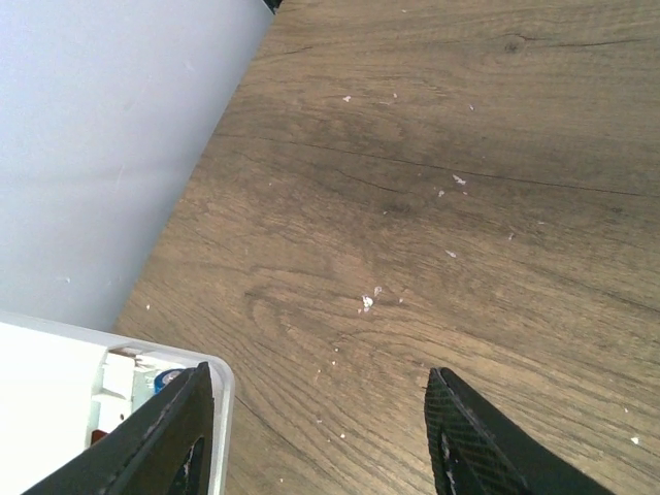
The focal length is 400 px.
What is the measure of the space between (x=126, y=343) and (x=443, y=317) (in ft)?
0.874

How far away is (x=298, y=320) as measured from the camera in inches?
15.89

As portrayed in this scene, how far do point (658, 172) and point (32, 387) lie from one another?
38.2 centimetres

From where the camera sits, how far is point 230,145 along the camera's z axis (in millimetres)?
558

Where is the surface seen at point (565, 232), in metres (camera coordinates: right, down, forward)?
(0.182, -0.011, 0.306)

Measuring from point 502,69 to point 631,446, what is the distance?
323 mm

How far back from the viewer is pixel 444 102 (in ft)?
1.318

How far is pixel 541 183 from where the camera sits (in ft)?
1.075

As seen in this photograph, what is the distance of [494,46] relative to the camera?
39.5cm

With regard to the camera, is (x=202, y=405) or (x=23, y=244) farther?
(x=23, y=244)

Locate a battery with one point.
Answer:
(162, 383)

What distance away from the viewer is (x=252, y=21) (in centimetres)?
65.4

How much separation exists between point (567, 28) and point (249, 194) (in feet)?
1.220

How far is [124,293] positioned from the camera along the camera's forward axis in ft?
2.059

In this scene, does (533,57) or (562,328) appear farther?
(533,57)

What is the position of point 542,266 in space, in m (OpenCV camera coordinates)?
(0.165, 0.015, 0.306)

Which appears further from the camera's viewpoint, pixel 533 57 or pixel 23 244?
pixel 23 244

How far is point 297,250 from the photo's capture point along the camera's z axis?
1.425ft
